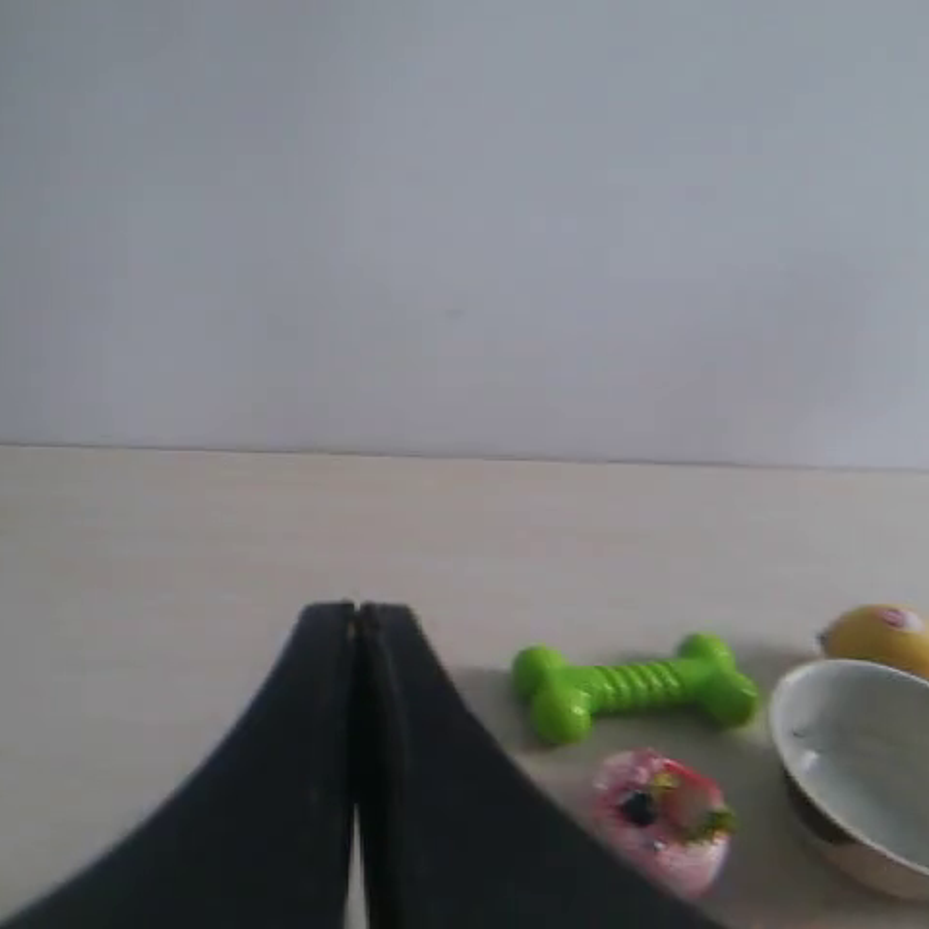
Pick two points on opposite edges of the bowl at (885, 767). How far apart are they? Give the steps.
Real span ≈ 12.0 cm
Edge pixels: (872, 662), (872, 887)
Span in the image = 887 - 662 = 225 px
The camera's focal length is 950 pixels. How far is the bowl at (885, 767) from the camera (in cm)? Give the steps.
Distance from the camera = focal length * real span / span in the image = 950 * 12.0 / 225 = 50.7 cm
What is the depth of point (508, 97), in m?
0.587
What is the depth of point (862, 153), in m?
0.627
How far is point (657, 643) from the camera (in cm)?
59.6
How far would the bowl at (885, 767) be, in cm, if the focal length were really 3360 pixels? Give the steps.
Distance from the camera = focal length * real span / span in the image = 3360 * 12.0 / 225 = 179.2 cm
